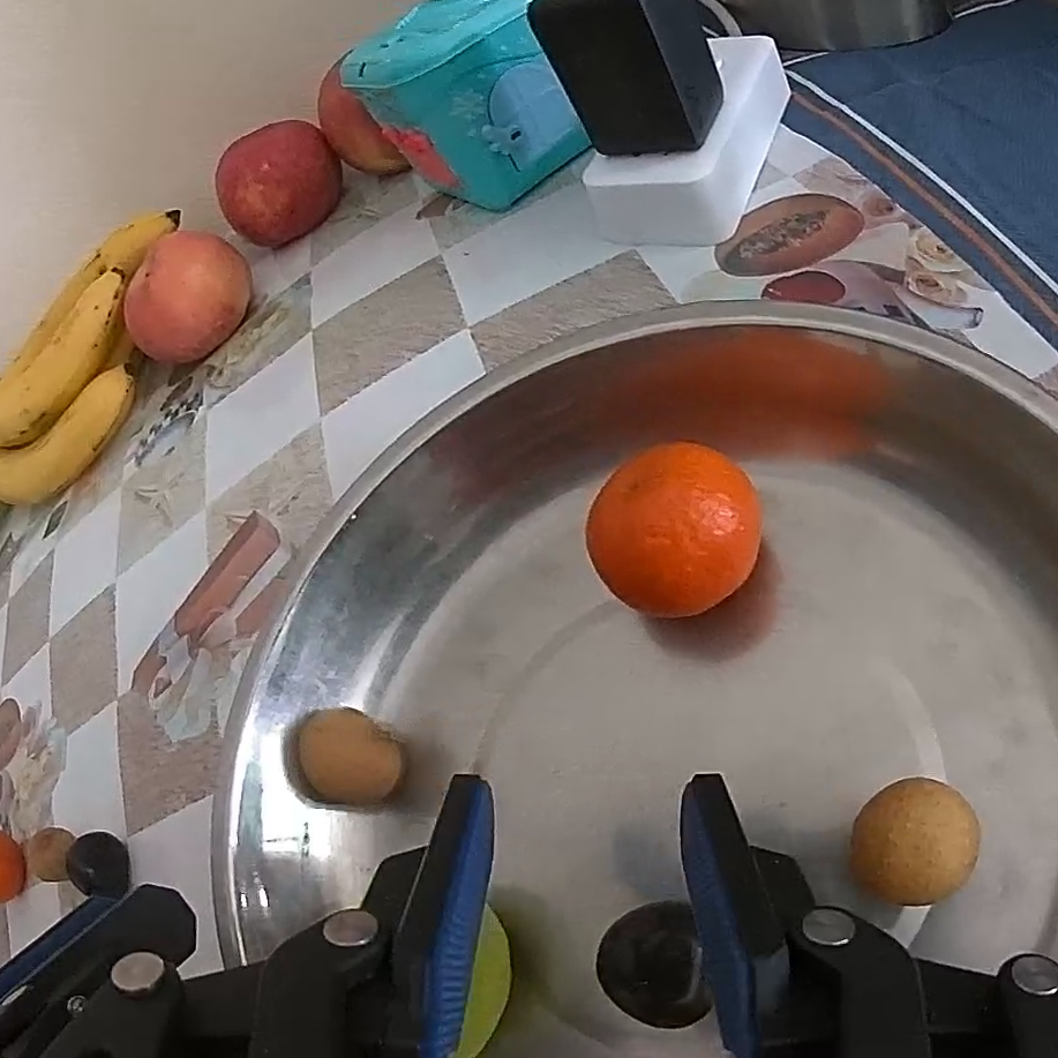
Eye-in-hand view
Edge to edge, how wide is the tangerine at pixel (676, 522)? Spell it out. Four centimetres.
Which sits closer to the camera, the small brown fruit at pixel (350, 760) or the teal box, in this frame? The small brown fruit.
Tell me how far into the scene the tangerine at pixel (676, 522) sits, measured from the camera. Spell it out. Fifteen centimetres.
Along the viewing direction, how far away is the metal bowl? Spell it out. Fifteen centimetres.
